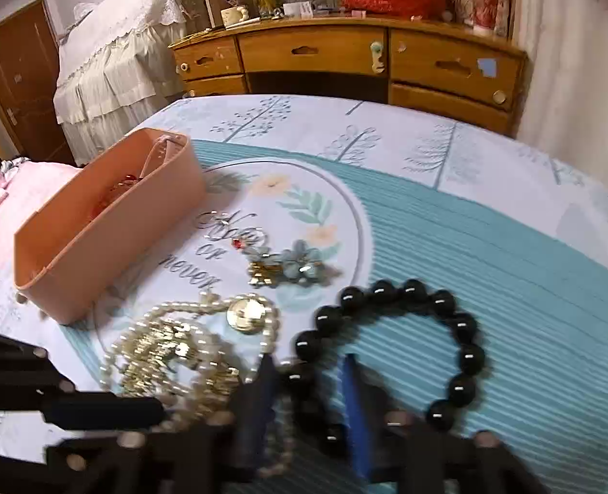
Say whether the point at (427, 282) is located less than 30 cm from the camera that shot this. Yep
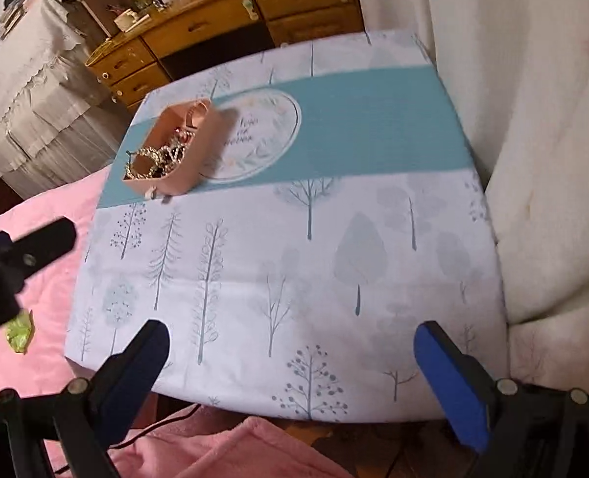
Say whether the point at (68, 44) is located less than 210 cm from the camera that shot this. Yep
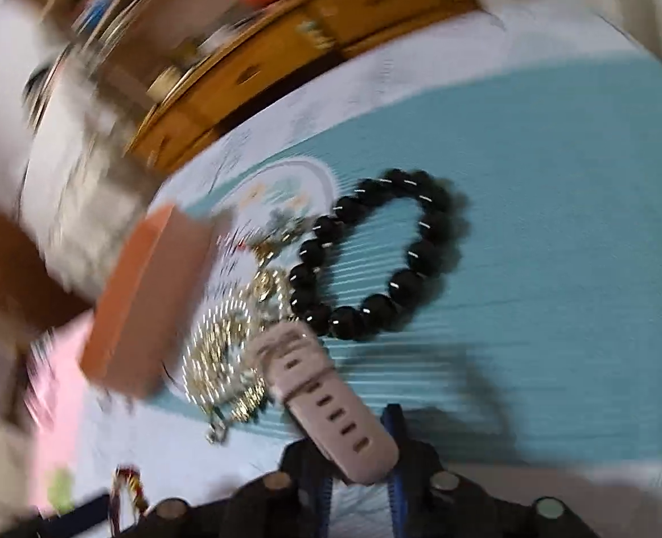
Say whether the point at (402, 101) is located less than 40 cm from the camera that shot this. Yep
